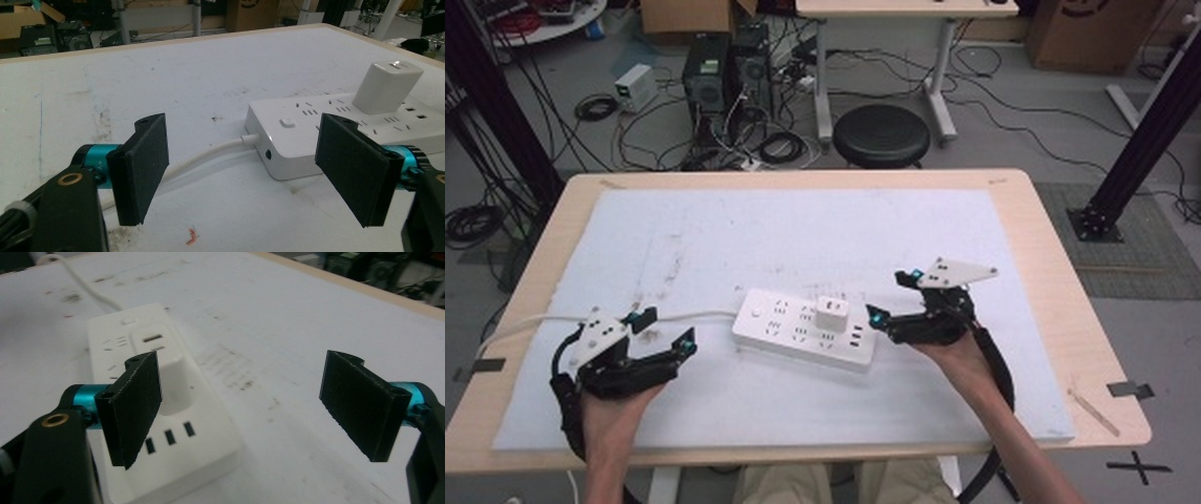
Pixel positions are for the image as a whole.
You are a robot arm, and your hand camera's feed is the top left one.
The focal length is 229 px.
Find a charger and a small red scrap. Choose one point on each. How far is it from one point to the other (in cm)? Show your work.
Charger: pixel (384, 86), depth ~ 22.4 cm
Small red scrap: pixel (192, 235), depth ~ 16.1 cm
Difference in the image plane ~ 21.6 cm
Depth difference = 22.4 - 16.1 = 6.3 cm
Distance = sqrt(difference in the image plane**2 + depth difference**2) = sqrt(21.6**2 + 6.3**2) = 22.5 cm
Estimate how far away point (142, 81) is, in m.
0.325
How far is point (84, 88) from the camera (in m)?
0.300
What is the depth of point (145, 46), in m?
0.426
